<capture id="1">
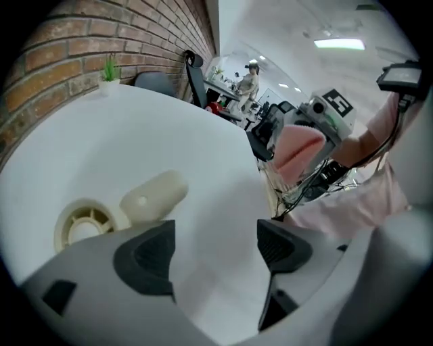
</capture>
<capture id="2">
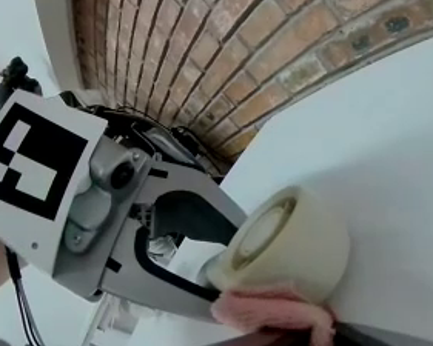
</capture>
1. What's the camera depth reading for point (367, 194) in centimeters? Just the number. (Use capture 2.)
13.4
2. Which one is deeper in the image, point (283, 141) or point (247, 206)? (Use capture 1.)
point (247, 206)
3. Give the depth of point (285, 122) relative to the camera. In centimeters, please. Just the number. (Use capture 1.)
12.7
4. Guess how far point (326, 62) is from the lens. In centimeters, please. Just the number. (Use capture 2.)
35.6
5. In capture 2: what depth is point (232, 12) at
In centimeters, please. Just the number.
41.3
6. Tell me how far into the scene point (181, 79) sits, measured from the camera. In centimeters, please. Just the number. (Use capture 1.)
91.2
